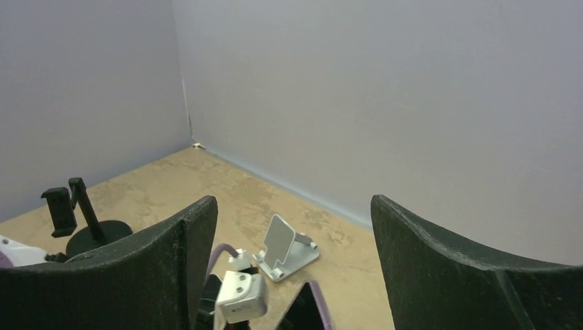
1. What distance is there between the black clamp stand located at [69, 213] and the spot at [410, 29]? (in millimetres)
605 mm
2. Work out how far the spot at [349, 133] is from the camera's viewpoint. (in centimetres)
61.4 cm
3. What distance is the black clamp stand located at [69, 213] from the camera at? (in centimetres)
45.5 cm
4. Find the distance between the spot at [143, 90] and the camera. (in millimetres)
803 mm
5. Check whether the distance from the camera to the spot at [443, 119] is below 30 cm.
No
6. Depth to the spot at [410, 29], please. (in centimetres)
46.9 cm
